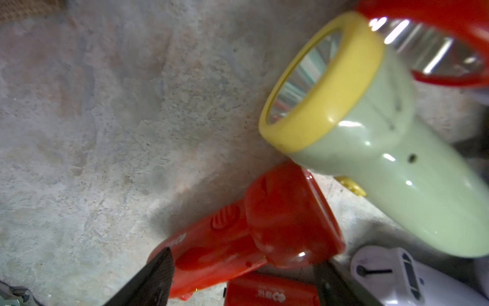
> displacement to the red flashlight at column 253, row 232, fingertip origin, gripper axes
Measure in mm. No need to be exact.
6 mm to the right, 17 mm up and 2 mm back
